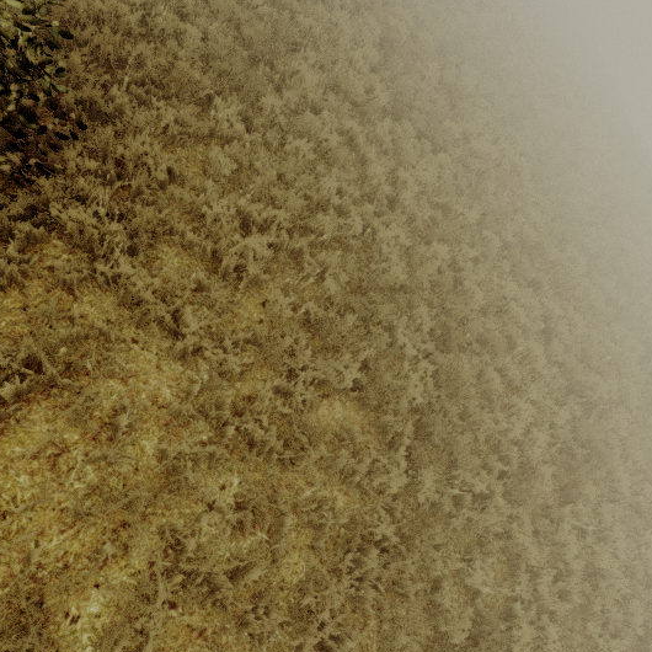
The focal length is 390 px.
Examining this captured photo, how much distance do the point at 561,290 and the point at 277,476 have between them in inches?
357

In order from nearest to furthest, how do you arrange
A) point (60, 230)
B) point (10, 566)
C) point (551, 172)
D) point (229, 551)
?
point (10, 566) < point (229, 551) < point (60, 230) < point (551, 172)

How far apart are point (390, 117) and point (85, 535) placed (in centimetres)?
1002

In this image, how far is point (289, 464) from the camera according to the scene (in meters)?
4.34

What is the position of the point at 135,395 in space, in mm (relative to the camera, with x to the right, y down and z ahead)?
(-1908, 701, 4091)

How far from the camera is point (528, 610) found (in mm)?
5302

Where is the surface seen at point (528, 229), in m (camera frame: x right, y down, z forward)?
(5.34, -2.54, 10.05)

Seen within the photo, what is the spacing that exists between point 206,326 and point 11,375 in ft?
5.74

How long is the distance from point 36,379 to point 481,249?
8.32 metres

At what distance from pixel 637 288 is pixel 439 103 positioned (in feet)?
30.7

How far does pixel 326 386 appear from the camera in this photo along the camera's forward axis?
5.08 m

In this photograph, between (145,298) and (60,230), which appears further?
(60,230)

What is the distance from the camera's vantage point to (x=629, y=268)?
14.3 m

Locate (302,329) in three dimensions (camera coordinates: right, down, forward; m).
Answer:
(-0.32, 0.04, 5.52)

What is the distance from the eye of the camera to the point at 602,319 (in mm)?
9975

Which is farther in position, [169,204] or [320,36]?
[320,36]

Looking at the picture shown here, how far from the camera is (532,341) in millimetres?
8182

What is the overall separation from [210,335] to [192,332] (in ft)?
0.93

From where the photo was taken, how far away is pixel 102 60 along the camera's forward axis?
17.3ft

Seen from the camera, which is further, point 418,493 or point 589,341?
point 589,341

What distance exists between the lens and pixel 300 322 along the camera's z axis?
18.2 feet

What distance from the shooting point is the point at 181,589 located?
3430 millimetres

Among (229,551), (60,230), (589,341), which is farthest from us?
(589,341)
